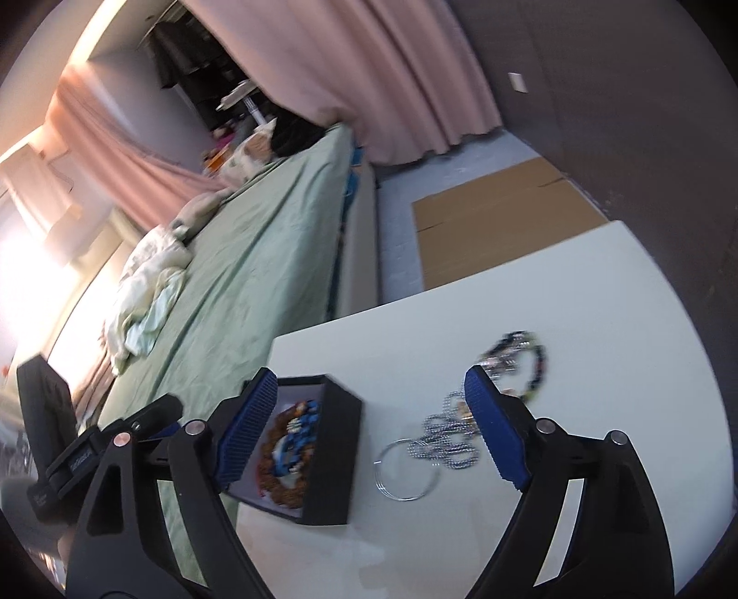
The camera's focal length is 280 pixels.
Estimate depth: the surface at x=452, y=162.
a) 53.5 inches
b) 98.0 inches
a)
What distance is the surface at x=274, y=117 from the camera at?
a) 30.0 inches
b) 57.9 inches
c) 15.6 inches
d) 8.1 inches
b)
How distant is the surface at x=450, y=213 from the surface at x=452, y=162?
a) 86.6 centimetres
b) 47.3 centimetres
b)
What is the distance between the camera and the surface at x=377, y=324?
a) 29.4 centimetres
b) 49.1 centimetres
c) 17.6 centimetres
a)
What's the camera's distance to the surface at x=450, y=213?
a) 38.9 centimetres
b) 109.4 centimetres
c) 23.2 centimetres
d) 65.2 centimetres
b)
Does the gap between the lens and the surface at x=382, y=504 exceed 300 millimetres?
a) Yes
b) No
b)
